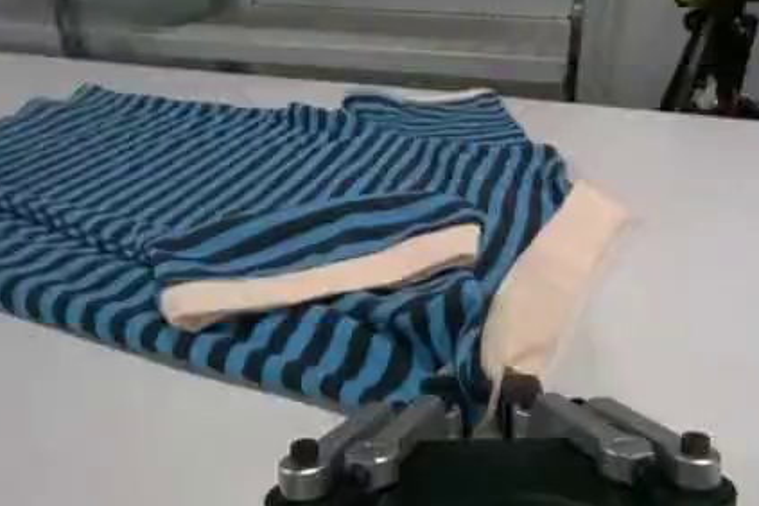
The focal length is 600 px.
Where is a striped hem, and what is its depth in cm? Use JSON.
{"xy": [198, 302], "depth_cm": 26.8}
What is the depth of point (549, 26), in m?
1.242
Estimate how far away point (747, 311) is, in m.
0.281
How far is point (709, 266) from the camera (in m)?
0.317
